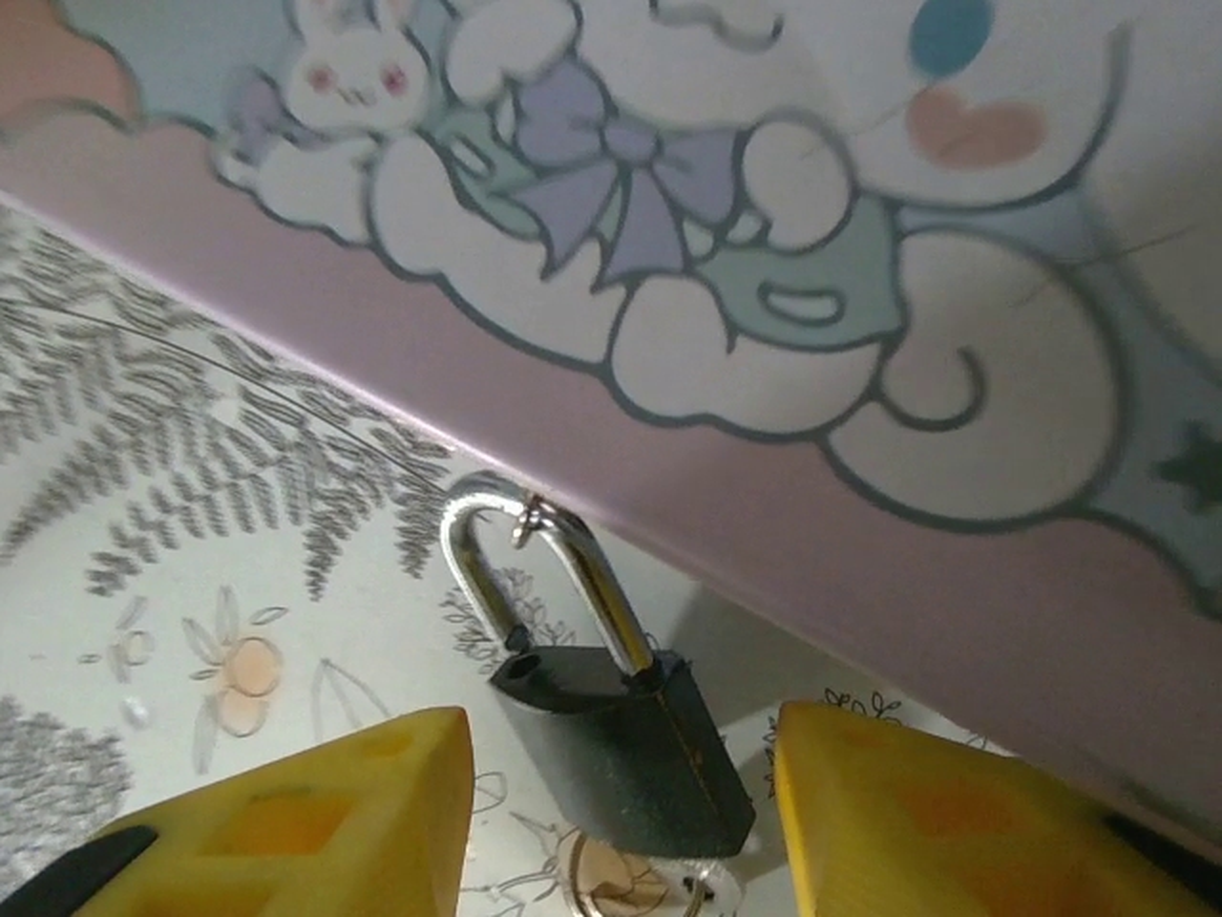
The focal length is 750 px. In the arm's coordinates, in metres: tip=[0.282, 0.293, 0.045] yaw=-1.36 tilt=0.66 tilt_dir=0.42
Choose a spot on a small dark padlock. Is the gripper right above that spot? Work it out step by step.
Small dark padlock: at (617, 730)
Where the gripper would land: (631, 736)
Offset right in the image ~ -0.002 m
Offset up in the image ~ 0.000 m
Image right, in the arm's axes = (cos(yaw), sin(yaw)) = (cos(-1.36), sin(-1.36)) = (0.209, -0.978)
Image up, in the arm's axes = (-sin(yaw), cos(yaw)) = (0.978, 0.209)
Move = offset right * image right + offset up * image up = -0.002 * (0.209, -0.978) + 0.000 * (0.978, 0.209) = (0.000, 0.002) m
New position = tip + move = (0.282, 0.293) + (0.000, 0.002) = (0.282, 0.295) m
Distance to move = sqrt(0.000**2 + 0.002**2) = 0.002 m
Lined up (within 0.02 m)? 0.002 < 0.02, so yes
